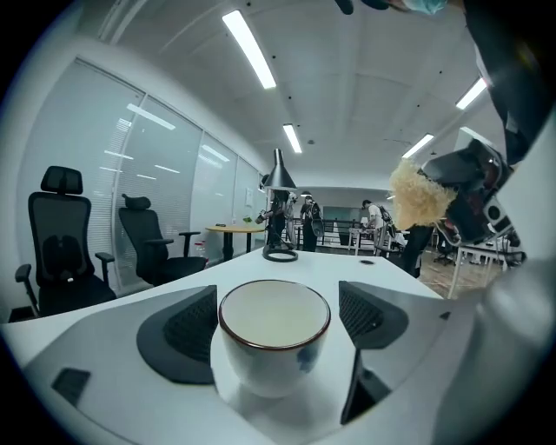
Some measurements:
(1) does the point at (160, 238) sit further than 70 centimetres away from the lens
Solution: Yes
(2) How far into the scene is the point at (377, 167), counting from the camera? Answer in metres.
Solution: 3.82 metres, roughly.
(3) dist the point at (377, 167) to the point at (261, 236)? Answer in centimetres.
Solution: It comes to 483 centimetres.
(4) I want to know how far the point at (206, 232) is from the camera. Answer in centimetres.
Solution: Around 214 centimetres.
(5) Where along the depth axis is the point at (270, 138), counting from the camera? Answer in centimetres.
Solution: The depth is 387 centimetres.
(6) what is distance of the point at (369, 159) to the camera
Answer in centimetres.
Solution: Roughly 388 centimetres.
